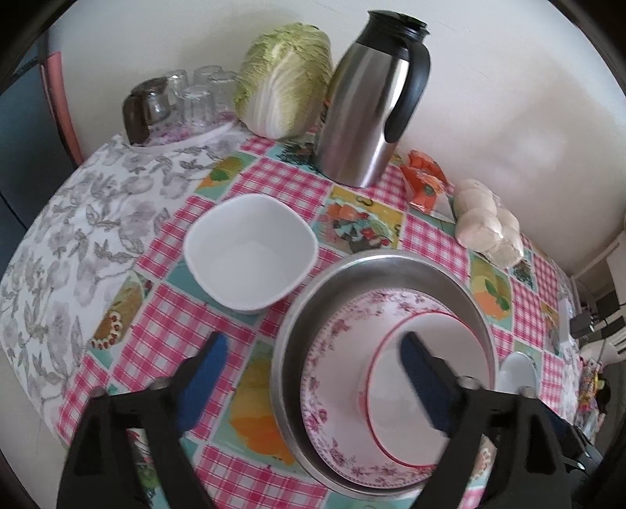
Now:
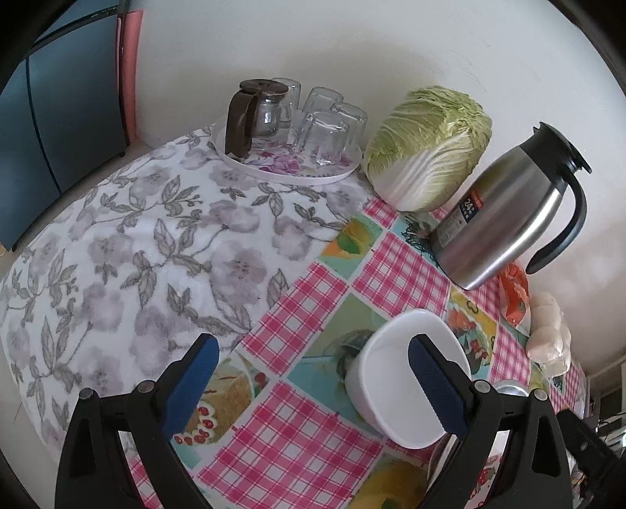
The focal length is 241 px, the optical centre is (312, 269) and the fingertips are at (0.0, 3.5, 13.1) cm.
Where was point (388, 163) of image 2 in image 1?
[246, 104]
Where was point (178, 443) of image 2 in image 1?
[100, 349]
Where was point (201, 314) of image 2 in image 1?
[113, 253]
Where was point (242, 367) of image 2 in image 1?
[137, 279]
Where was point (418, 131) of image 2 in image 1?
[254, 68]
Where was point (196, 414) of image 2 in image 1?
[109, 321]
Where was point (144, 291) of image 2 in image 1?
[81, 253]
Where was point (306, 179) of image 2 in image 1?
[190, 140]
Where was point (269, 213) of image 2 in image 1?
[161, 174]
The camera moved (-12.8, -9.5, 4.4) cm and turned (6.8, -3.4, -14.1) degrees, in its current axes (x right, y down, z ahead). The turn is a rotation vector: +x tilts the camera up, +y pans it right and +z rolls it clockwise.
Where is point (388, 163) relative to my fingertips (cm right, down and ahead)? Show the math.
Match in image 1: (246, 104)
Lens distortion: too large to triangulate
Estimated depth ≈ 29.6 cm
Right of the camera ≈ 10.5 cm
Down from the camera ≈ -14.5 cm
Offset = (right, down, depth) - fingertips = (10.5, -14.5, 29.6) - (0.0, 3.5, 13.1) = (10.5, -18.0, 16.5) cm
Between the fingers? no
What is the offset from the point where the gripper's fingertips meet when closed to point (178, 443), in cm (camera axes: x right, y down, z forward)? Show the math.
Match in image 1: (100, 349)
Lens distortion: too large to triangulate
Estimated depth ≈ 13.8 cm
Right of the camera ≈ -11.2 cm
Down from the camera ≈ 14.6 cm
Offset = (right, down, depth) - fingertips = (-11.2, 14.6, 13.8) - (0.0, 3.5, 13.1) = (-11.2, 11.1, 0.7) cm
Between the fingers? no
